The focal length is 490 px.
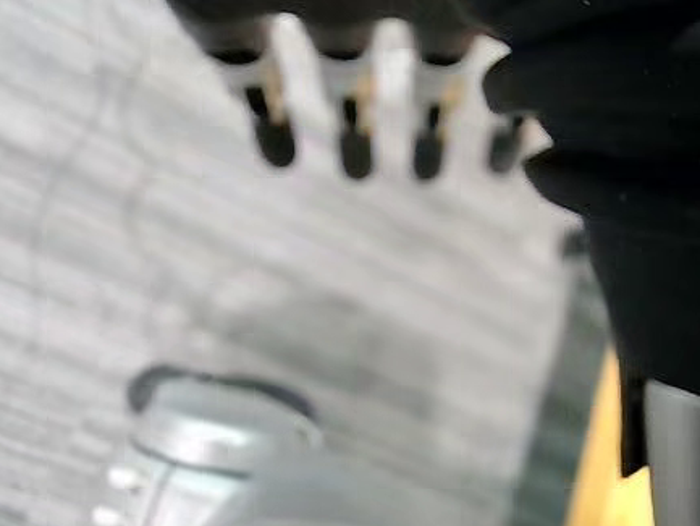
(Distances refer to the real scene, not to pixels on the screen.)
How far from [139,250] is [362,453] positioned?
1.050ft

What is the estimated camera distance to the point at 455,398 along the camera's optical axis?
57.0cm

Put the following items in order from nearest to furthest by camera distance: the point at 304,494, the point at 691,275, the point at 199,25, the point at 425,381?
1. the point at 691,275
2. the point at 199,25
3. the point at 304,494
4. the point at 425,381

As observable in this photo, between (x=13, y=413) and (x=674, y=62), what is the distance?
0.550m

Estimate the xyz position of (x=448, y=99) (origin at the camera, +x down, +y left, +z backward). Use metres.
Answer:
(-0.050, -0.031, -0.149)

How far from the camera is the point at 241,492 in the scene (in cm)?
18.1

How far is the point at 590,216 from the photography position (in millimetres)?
65

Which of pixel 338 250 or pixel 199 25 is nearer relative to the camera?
pixel 199 25

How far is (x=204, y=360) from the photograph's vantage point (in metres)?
0.503

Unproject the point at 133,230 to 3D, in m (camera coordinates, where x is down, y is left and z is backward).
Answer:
(-0.033, 0.223, -0.513)

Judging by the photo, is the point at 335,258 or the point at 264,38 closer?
the point at 264,38

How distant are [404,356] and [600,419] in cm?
21.3

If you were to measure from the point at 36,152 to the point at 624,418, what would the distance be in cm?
57.0

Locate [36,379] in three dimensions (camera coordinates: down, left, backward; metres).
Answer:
(0.108, 0.291, -0.464)

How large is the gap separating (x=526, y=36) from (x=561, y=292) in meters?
0.643

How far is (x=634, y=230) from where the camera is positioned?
6.0cm

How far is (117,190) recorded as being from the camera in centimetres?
51.7

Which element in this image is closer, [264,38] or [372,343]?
[264,38]

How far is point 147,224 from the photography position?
0.518m

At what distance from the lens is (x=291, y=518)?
124mm

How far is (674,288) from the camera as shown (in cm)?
6.1

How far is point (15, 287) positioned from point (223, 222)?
0.201m

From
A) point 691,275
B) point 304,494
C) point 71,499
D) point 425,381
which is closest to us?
point 691,275
